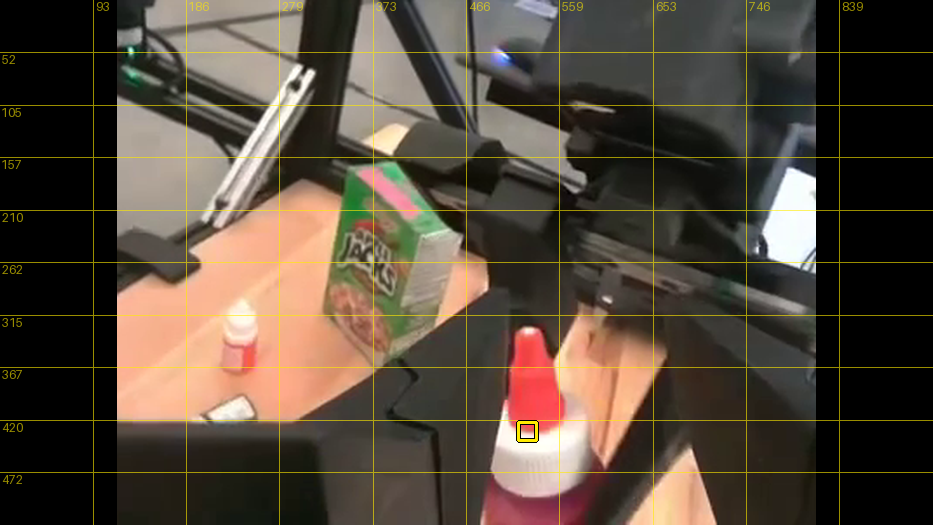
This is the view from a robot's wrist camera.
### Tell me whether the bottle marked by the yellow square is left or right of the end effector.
Left

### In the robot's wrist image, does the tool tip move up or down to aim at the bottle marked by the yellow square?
Down

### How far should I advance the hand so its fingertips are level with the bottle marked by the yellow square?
0.019 m

